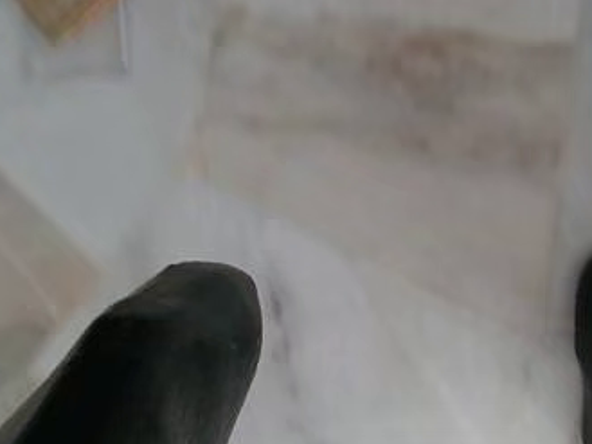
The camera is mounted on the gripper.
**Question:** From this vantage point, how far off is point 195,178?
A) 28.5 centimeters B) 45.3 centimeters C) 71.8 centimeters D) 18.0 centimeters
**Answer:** C) 71.8 centimeters

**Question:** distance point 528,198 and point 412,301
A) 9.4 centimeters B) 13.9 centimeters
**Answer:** B) 13.9 centimeters

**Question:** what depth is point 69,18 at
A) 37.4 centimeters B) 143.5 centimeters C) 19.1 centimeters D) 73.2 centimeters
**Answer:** D) 73.2 centimeters

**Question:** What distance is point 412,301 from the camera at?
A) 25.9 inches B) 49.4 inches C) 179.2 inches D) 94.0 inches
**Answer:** A) 25.9 inches

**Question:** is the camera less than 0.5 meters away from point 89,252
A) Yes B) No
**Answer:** B) No

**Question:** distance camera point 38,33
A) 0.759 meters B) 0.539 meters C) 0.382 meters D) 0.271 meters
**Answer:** A) 0.759 meters

